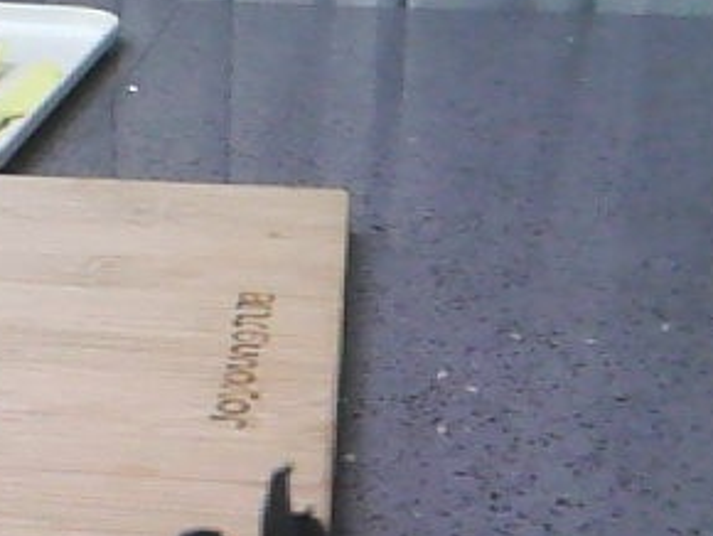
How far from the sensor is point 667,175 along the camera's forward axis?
494 millimetres

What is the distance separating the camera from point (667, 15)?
0.75 m

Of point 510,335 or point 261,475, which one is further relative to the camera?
point 510,335

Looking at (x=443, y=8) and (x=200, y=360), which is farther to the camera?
(x=443, y=8)

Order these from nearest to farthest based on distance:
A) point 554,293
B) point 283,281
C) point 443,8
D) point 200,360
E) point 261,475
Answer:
point 261,475 → point 200,360 → point 283,281 → point 554,293 → point 443,8

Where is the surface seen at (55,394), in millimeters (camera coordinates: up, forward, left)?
(-30, 278, 70)

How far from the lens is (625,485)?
0.29 metres

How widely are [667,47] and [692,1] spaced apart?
0.08m

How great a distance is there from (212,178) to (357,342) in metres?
0.14

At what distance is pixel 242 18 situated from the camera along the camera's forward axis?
714mm

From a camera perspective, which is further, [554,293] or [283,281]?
[554,293]

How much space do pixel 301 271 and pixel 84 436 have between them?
10.2cm

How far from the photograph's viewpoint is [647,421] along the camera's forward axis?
1.040ft

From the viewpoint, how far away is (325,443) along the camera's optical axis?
0.27 m

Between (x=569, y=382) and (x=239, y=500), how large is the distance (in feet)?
0.40

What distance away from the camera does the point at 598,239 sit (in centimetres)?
42.8

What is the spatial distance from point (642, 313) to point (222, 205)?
0.440 feet

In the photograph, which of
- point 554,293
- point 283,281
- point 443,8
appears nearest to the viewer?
point 283,281

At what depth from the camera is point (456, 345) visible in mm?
348

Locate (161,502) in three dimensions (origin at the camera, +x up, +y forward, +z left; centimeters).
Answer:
(-4.8, 24.2, 4.0)

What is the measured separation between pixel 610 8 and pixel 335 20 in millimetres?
168

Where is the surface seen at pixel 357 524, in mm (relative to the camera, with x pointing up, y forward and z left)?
(-57, 268, 0)

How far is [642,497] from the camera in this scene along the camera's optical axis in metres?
0.29
